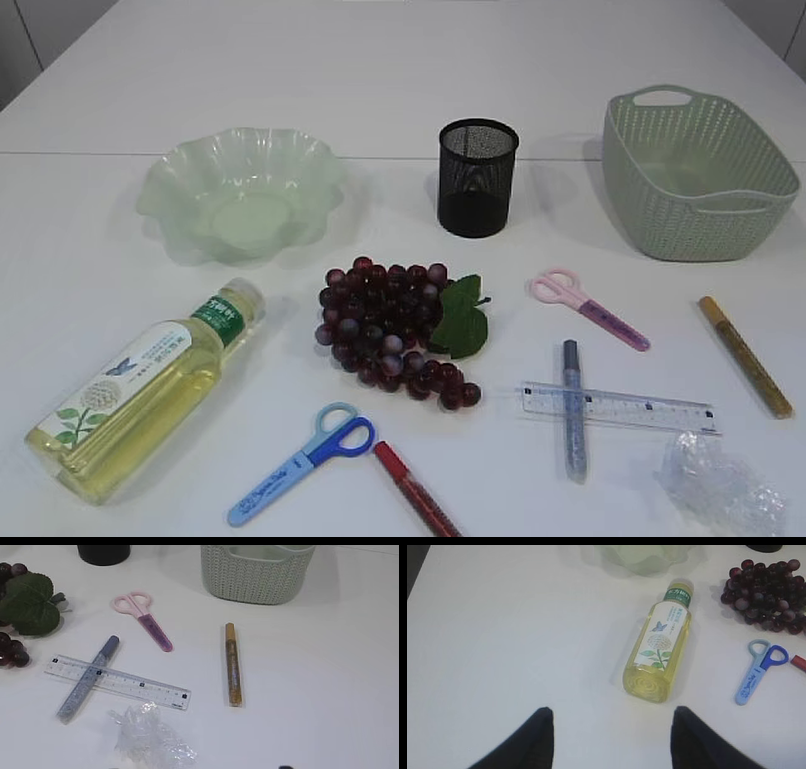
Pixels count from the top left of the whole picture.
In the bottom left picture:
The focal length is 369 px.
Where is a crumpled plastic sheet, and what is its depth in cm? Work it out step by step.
Location: (150, 741)
Endpoints: (127, 758), (168, 725)
Apparent size = sqrt((168 - 127)**2 + (758 - 725)**2) = 53 px
Real size ~ 5.5 cm
Distance = focal length * real size / apparent size = 369 * 5.5 / 53 = 38.3 cm
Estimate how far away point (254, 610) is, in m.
0.525
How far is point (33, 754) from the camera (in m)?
0.370
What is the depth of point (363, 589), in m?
0.566
